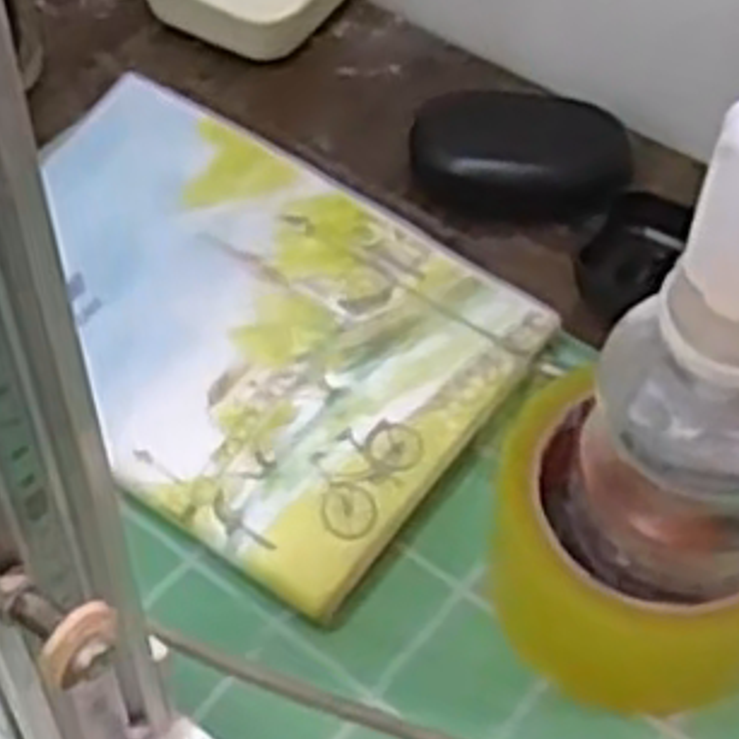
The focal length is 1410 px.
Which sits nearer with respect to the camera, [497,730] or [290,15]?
[497,730]

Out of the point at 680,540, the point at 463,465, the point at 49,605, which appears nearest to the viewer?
the point at 49,605

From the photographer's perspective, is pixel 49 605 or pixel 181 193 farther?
pixel 181 193

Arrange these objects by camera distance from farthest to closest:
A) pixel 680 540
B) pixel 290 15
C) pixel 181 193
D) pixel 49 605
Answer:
pixel 290 15 → pixel 181 193 → pixel 680 540 → pixel 49 605

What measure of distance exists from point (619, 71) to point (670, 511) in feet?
0.82

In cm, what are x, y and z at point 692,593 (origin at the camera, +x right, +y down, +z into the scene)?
(9.1, 6.3, 40.8)

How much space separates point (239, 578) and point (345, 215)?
0.15 metres

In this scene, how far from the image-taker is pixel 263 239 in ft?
1.73

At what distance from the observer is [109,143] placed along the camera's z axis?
0.55 m

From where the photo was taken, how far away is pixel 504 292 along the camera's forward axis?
20.25 inches

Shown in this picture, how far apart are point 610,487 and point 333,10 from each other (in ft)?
1.00

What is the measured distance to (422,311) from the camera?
50.7 centimetres

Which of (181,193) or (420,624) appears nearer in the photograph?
(420,624)

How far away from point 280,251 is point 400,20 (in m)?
0.17

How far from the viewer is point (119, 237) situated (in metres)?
0.53

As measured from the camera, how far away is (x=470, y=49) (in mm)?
619

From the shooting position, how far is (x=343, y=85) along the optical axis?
0.61 metres

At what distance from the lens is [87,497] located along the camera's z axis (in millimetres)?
304

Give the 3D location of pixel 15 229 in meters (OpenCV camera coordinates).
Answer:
(-0.060, -0.024, 0.235)

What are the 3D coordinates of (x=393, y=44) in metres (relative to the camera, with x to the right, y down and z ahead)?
(0.011, -0.145, 0.625)

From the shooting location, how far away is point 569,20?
579 millimetres

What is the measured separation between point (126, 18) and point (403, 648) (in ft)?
1.10
